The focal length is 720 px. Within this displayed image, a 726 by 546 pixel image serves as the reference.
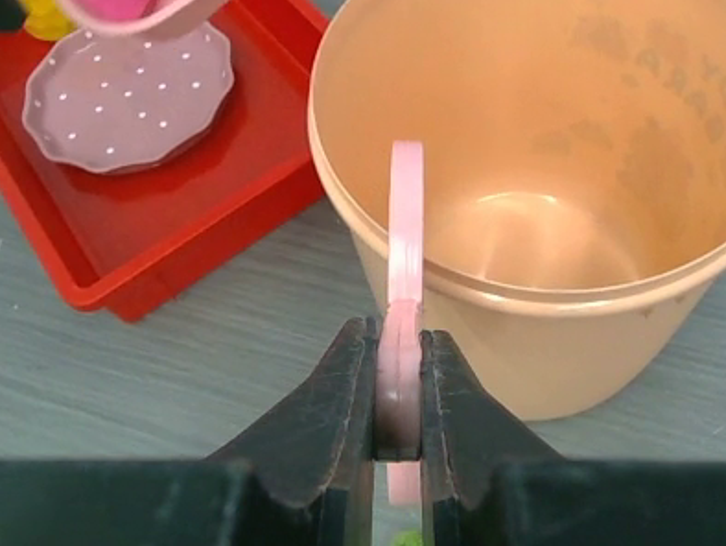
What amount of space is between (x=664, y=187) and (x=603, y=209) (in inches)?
2.93

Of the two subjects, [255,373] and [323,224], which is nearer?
[255,373]

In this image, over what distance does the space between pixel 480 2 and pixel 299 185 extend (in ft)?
0.678

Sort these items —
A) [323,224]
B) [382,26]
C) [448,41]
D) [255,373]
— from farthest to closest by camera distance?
1. [323,224]
2. [255,373]
3. [448,41]
4. [382,26]

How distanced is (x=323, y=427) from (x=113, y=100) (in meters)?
0.654

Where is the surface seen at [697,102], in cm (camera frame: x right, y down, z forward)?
(19.9, -10.2, 41.4)

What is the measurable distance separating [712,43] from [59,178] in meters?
0.539

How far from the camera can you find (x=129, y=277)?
51.2cm

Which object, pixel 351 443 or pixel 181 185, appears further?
pixel 181 185

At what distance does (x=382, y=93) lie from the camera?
430 millimetres

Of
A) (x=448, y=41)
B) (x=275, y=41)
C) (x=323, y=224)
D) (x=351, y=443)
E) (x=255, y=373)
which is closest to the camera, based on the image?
(x=351, y=443)

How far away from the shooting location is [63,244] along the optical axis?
0.573 meters

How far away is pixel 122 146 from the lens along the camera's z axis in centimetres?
65.1

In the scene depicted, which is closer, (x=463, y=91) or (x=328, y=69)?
(x=328, y=69)

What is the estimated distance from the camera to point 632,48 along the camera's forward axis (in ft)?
1.422

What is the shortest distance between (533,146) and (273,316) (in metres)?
0.240

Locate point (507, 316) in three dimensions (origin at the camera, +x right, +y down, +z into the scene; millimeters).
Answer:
(63, 19, 313)

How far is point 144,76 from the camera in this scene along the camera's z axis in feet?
2.256

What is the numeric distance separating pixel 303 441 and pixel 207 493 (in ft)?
0.161

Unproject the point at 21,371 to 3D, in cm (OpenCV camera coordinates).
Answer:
(-26.4, 7.6, 57.8)

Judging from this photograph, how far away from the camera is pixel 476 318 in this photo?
1.067ft

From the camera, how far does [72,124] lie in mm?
671

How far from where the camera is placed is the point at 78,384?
0.566 m
